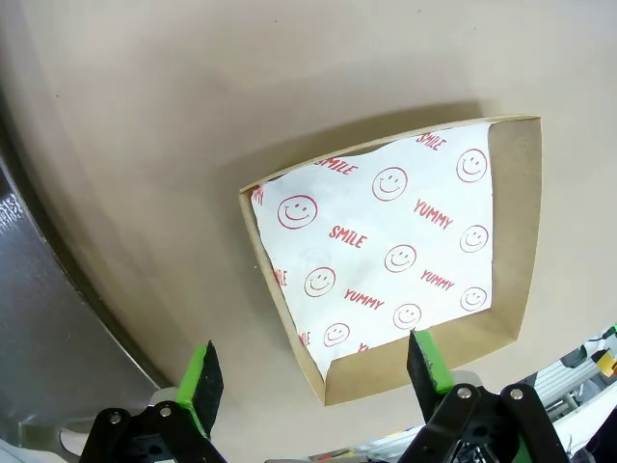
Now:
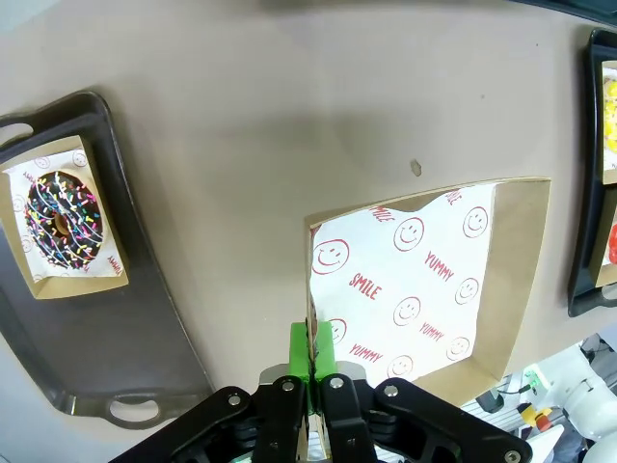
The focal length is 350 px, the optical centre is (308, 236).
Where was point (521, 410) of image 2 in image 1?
[596, 359]
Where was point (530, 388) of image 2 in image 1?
[613, 331]
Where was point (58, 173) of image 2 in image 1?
out of view
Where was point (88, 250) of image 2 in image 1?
out of view
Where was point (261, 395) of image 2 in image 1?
on the gripper
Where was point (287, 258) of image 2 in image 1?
[284, 107]
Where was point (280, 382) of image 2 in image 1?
on the gripper
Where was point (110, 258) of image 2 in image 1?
out of view
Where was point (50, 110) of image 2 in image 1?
out of view
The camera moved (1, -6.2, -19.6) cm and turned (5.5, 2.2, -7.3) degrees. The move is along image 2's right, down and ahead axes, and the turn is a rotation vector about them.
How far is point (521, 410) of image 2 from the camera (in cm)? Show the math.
Same point in image 1: (596, 359)
Lens distortion: too large to triangulate
Depth by eye ≈ 76.5 cm
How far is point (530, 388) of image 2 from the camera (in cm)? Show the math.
Same point in image 1: (613, 331)
Lens distortion: too large to triangulate
Depth by eye ≈ 66.7 cm
